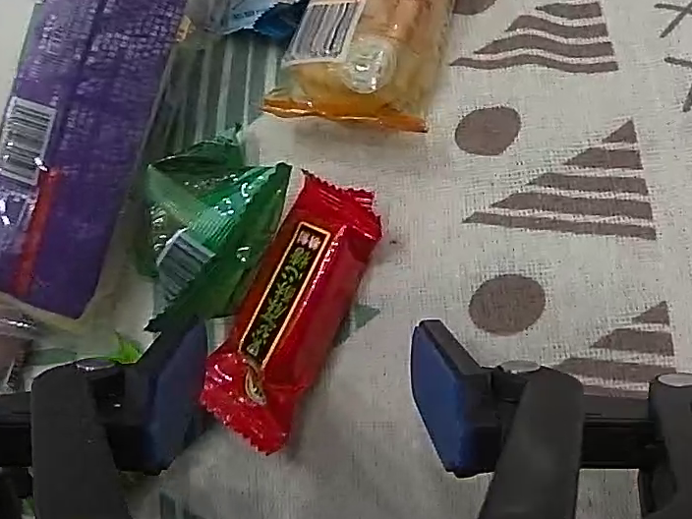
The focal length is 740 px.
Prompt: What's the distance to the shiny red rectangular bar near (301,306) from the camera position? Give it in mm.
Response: 174 millimeters.

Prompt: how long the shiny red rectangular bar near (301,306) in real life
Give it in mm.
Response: 67 millimeters.

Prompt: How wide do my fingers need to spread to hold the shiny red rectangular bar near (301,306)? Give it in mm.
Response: 25 millimeters.

